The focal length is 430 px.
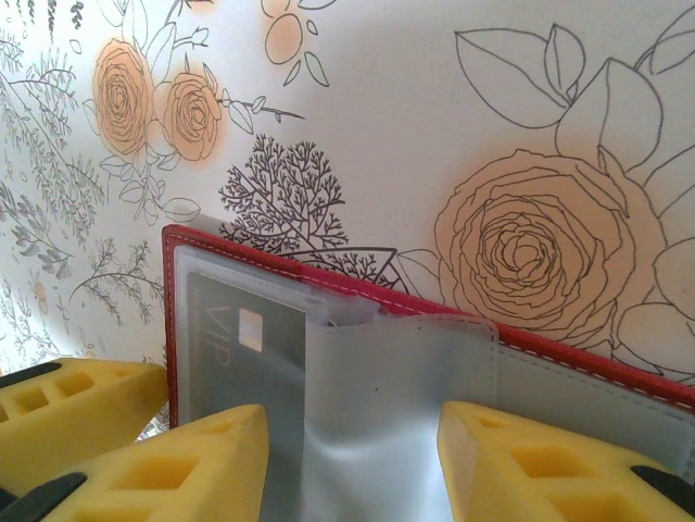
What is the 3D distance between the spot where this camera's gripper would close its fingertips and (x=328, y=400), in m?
0.01

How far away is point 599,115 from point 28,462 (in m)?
0.17

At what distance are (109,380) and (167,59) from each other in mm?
108

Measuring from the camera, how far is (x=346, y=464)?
106mm

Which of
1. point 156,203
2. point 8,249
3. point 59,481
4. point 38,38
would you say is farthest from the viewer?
point 8,249

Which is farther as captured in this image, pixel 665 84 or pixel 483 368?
pixel 483 368

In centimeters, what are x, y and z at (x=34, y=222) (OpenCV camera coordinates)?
(-16.5, -2.0, 21.8)

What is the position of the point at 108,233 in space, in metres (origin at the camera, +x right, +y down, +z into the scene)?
(-0.101, -0.011, 0.175)

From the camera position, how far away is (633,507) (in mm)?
55

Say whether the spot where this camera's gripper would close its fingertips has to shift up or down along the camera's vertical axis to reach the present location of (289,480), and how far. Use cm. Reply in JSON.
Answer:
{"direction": "down", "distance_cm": 2.8}

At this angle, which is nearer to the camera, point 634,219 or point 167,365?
point 634,219

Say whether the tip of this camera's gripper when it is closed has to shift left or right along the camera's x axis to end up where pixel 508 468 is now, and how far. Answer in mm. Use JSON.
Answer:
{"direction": "right", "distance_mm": 23}

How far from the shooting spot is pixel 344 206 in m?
0.10

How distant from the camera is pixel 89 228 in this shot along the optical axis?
184mm

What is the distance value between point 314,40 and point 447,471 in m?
0.10

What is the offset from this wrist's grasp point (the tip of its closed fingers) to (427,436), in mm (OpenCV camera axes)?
(17, 5, 5)

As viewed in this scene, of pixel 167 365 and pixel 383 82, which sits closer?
pixel 383 82

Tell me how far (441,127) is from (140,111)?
112mm

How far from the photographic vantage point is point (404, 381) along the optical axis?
0.10 meters

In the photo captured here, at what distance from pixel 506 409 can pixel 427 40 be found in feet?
0.25

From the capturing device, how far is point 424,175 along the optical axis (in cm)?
9.1

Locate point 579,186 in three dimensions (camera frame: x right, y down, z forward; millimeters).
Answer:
(40, -13, 74)

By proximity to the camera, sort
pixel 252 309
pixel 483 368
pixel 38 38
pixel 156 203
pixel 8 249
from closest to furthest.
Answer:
pixel 483 368, pixel 252 309, pixel 156 203, pixel 38 38, pixel 8 249

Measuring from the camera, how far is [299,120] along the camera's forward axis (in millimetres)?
107

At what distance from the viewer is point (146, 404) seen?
0.15m

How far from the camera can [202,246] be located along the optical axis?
0.445ft

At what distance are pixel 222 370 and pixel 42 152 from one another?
0.488 ft
